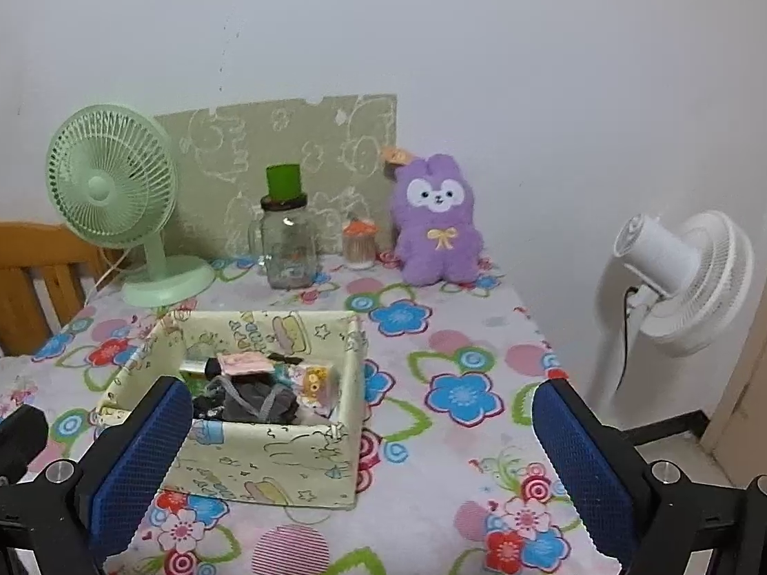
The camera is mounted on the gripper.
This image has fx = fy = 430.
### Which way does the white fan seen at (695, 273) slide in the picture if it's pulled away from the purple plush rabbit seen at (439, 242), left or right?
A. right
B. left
A. right

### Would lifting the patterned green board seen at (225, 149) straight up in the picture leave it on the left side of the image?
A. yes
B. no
A. yes

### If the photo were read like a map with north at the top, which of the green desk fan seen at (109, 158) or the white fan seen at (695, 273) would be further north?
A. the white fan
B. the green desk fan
B. the green desk fan

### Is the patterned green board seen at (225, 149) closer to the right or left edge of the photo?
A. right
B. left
B. left

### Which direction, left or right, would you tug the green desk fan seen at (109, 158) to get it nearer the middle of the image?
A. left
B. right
B. right

